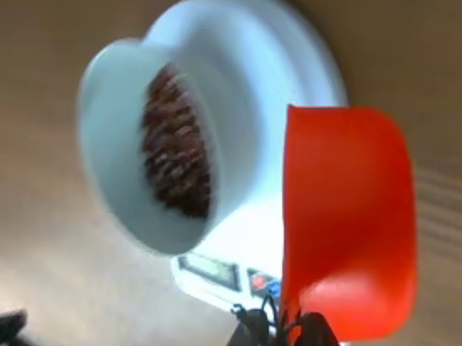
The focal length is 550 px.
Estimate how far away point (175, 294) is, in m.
0.463
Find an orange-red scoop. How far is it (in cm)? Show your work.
Pixel: (348, 175)
Endpoints: (349, 108), (349, 340)
Apparent span = 340 - 108 = 232 px
Physical span ~ 4.7 cm
Distance from the camera = focal length * physical span / apparent span = 550 * 4.7 / 232 = 11.1 cm
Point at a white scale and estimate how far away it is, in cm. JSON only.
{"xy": [242, 46], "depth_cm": 29.4}
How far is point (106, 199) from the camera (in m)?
0.334
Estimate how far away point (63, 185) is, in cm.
54.4
